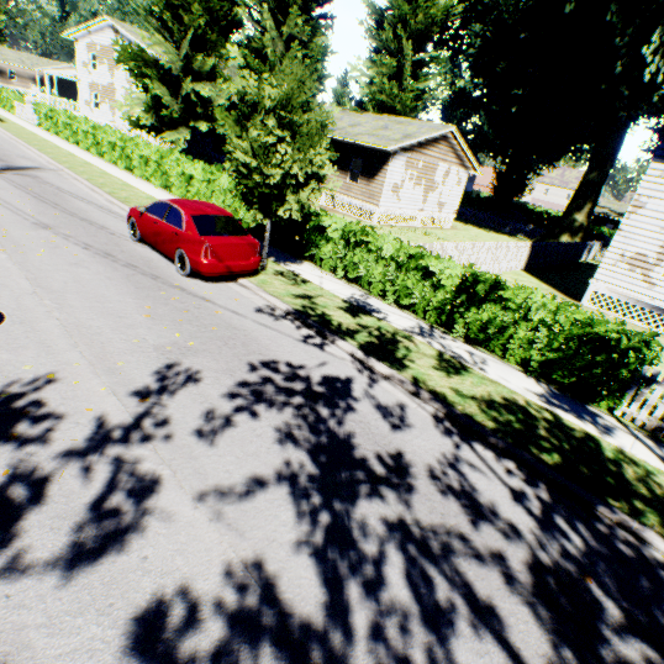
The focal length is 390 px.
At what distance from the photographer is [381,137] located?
24232mm

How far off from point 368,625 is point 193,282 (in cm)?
877

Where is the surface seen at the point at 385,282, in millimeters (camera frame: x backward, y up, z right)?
(-11731, 1481, 1627)

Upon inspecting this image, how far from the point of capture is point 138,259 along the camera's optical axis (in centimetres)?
1100

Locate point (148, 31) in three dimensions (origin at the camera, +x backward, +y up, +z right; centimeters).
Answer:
(-7564, 5528, -3351)

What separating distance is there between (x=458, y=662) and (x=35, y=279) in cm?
990

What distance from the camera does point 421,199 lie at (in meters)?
28.0

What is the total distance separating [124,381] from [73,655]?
372 cm

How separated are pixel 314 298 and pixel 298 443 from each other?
226 inches

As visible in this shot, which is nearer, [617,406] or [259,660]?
[259,660]

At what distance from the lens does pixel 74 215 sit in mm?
13534

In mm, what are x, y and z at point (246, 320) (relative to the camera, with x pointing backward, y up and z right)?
(-8933, 255, -1893)

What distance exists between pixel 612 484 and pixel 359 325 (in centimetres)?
586

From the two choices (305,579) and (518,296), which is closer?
(305,579)

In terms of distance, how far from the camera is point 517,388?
8321 millimetres

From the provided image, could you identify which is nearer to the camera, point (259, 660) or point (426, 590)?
point (259, 660)

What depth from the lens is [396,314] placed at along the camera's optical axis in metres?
11.0

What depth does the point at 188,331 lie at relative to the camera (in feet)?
26.0

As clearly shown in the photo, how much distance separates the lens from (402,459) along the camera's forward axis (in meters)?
5.71

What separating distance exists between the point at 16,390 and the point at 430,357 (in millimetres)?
7281

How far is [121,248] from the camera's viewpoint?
11.5 metres

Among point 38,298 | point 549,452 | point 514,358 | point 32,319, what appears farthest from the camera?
point 514,358

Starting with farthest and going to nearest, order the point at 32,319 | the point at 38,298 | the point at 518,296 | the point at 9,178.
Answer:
the point at 9,178
the point at 518,296
the point at 38,298
the point at 32,319
